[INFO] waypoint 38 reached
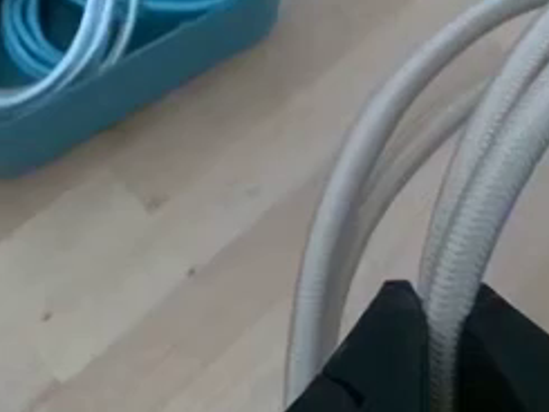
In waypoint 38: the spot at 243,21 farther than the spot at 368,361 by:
0.375 metres
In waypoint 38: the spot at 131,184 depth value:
0.465 metres
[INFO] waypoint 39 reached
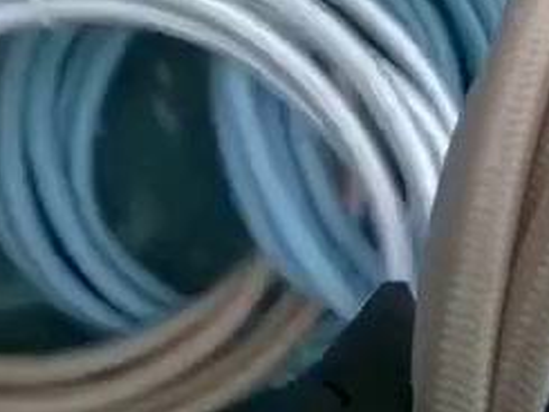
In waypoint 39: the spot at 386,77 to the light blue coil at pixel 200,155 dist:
0.072 metres
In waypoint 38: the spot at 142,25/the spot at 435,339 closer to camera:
the spot at 435,339
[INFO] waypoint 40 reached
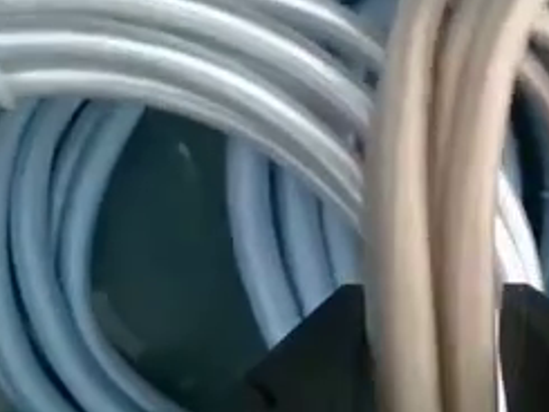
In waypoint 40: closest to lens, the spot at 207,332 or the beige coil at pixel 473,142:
the beige coil at pixel 473,142
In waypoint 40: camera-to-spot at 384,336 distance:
0.089 metres
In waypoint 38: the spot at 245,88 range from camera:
0.485 metres
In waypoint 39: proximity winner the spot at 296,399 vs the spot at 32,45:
the spot at 296,399
